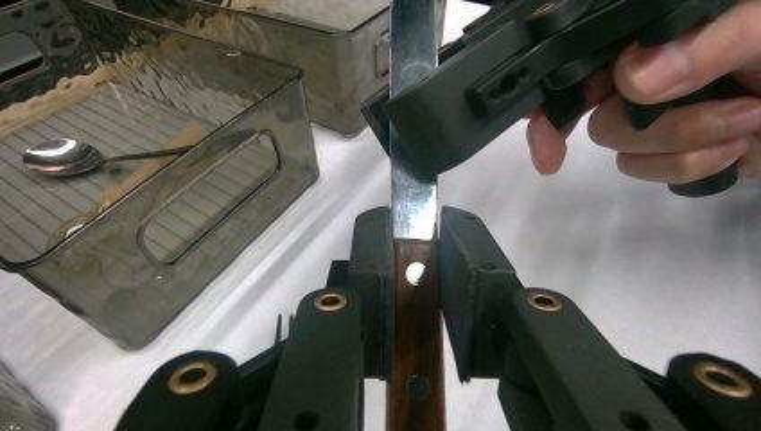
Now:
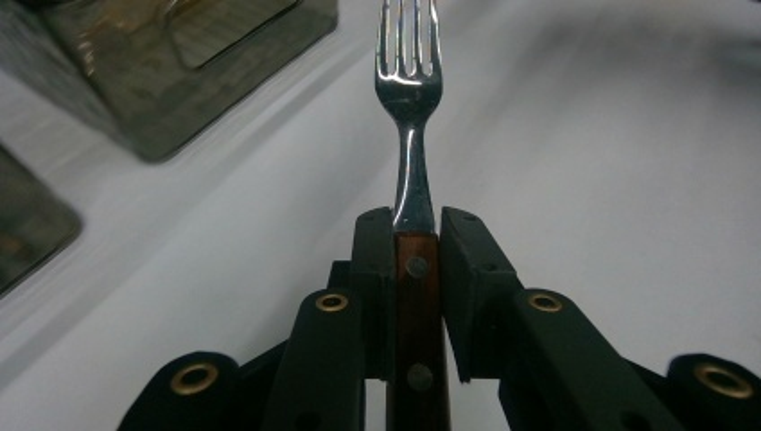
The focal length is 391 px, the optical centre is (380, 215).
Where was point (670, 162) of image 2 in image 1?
[658, 313]
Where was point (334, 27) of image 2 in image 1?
[316, 179]
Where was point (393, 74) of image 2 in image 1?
hidden
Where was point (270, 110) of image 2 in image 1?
[249, 279]
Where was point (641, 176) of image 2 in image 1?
[628, 334]
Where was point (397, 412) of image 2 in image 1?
on the gripper
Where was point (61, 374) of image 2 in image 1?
out of view
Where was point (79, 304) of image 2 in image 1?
out of view
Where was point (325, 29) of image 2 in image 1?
[307, 183]
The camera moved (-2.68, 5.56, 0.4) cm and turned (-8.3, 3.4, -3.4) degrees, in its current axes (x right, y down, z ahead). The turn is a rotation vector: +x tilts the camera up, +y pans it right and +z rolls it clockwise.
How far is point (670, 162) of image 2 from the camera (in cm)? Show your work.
Match in image 1: (658, 313)
Lens distortion: small
With the camera's turn undone = (658, 313) rotated by (8.3, -3.4, 3.4) degrees = (613, 266)
Parallax in y = 266 − 162 = 104 px
Pixels from centre = 266 − 215 = 51 px
Depth = (focal length × move down − pixels from centre × move ahead) ÷ parallax = (391 × 5.56 − 51 × 0.4) ÷ 104 = (2173.96 − 20.4) ÷ 104 = 2153.56 ÷ 104 = 20.7 cm
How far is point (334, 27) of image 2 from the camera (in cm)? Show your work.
Match in image 1: (316, 179)
Lens distortion: small
With the camera's turn undone = (316, 179) rotated by (8.3, -3.4, 3.4) degrees = (294, 115)
Parallax in y = 115 − 27 = 88 px
Pixels from centre = 115 − 215 = -100 px
Depth = (focal length × move down − pixels from centre × move ahead) ÷ parallax = (391 × 5.56 − (-100) × 0.4) ÷ 88 = (2173.96 − (-40)) ÷ 88 = 2213.96 ÷ 88 = 25.2 cm
